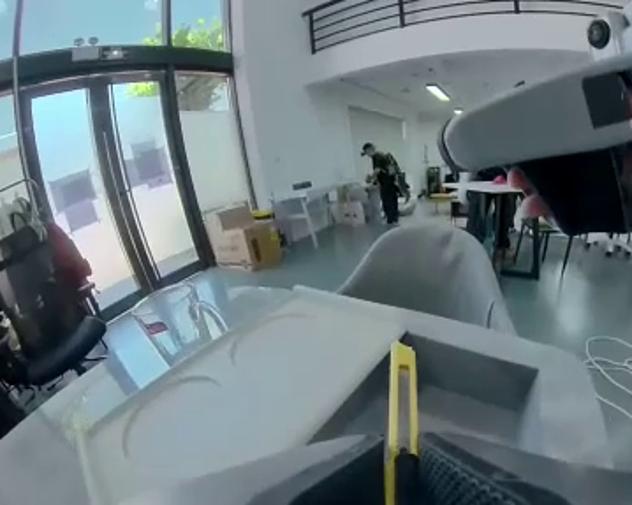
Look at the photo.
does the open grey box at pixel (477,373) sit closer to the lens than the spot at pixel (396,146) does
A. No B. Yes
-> B.
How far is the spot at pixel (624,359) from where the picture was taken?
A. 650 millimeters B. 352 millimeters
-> A.
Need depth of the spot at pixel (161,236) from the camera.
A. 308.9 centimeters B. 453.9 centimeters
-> A.
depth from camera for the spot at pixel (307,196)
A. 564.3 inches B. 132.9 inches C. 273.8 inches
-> B.
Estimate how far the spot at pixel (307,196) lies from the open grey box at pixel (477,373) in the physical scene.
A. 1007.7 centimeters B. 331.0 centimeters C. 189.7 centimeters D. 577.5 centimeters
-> B.
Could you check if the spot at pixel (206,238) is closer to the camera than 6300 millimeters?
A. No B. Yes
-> B.
